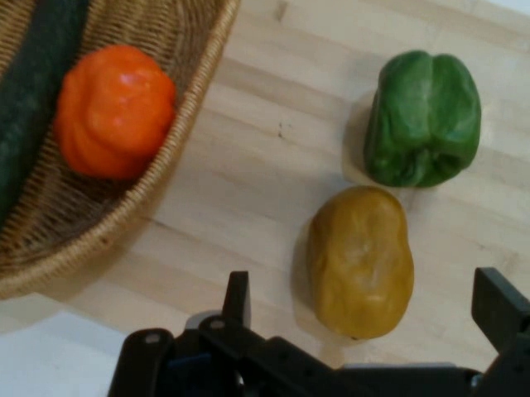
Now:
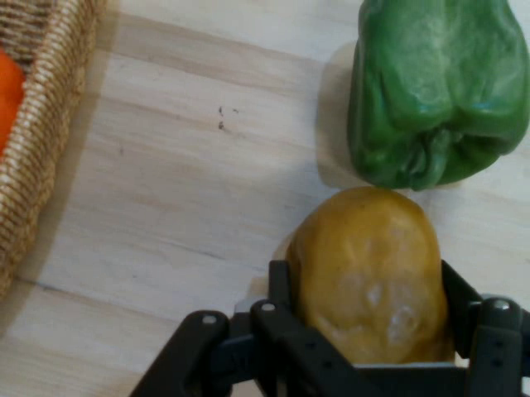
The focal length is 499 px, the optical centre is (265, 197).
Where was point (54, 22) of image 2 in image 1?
[203, 60]
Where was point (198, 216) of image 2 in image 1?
[260, 191]
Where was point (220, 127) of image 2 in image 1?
[279, 136]
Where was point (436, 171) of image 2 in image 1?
[418, 175]
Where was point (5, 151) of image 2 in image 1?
[172, 128]
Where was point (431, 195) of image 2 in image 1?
[416, 194]
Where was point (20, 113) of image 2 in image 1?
[182, 109]
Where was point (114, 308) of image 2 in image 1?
[202, 242]
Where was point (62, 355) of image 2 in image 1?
[167, 267]
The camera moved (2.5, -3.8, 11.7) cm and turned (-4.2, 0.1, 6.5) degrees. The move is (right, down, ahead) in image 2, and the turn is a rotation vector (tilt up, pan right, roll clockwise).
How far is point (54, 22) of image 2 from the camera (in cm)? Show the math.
In image 1: (203, 60)
Lens distortion: small
Corrected for the turn = (203, 60) rotated by (4.2, -0.1, -6.5) degrees = (183, 28)
Disparity in x = 183 - 54 = 129 px
Pixels from centre = 183 - 265 = -82 px
Depth = (focal length × move right - pixels from centre × move ahead) / disparity = (499 × 2.5 - (-82) × 11.7) / 129 = (1247.5 - (-959.4)) / 129 = 2206.9 / 129 = 17.1 cm
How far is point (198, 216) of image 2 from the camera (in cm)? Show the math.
In image 1: (260, 191)
Lens distortion: small
Corrected for the turn = (260, 191) rotated by (4.2, -0.1, -6.5) degrees = (256, 155)
Disparity in y = 155 - 216 = -61 px
Pixels from centre = 155 - 197 = -42 px
Depth = (focal length × move down - pixels from centre × move ahead) / disparity = (499 × (-3.8) - (-42) × 11.7) / (-61) = (-1896.2 - (-491.4)) / (-61) = -1404.8 / (-61) = 23.0 cm
